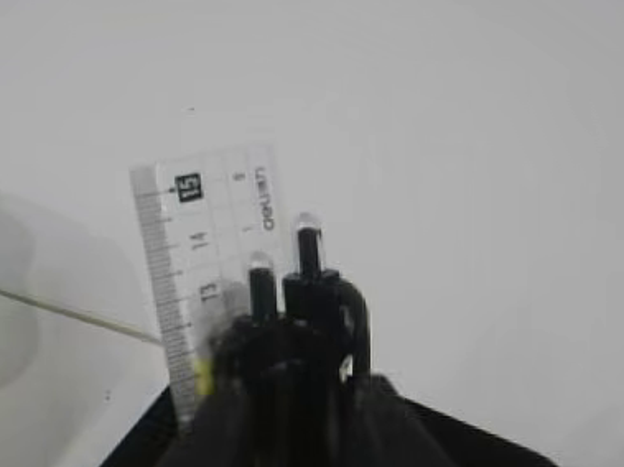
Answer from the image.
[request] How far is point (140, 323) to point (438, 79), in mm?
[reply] Straight line: 248 mm.
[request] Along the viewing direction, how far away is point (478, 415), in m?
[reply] About 0.281 m.
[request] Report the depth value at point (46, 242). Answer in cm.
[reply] I'd say 35.0 cm.
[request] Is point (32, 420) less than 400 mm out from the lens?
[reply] yes
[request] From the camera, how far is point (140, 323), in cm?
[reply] Looks like 31.3 cm.
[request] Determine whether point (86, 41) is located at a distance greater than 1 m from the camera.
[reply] no
